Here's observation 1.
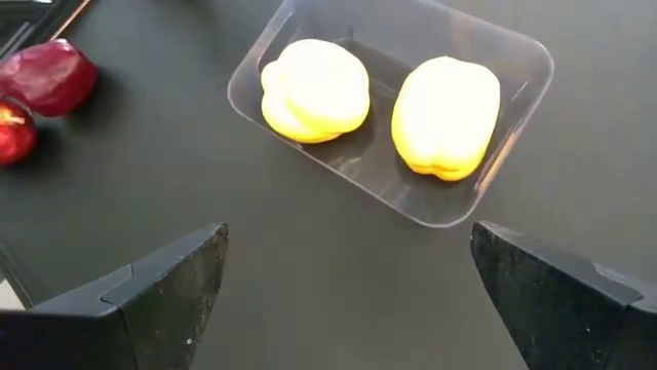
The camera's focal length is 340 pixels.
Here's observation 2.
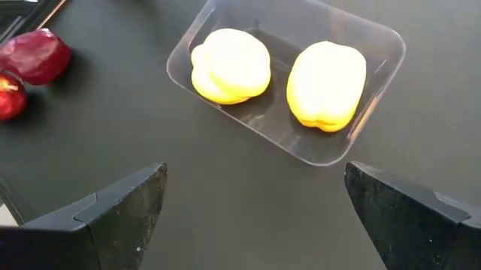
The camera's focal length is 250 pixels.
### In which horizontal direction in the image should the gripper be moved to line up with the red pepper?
Left

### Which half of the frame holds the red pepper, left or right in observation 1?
Left

